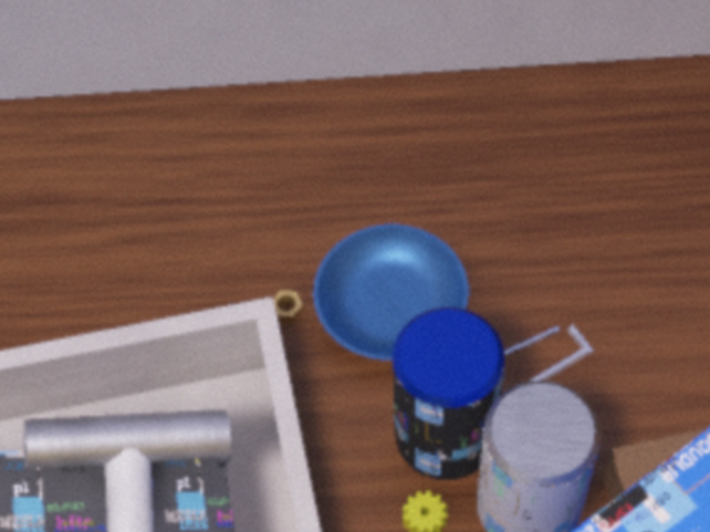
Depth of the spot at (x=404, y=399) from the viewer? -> 0.878 m
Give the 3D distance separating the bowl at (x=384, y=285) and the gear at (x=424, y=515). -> 0.169 m
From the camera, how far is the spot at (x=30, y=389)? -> 0.959 m
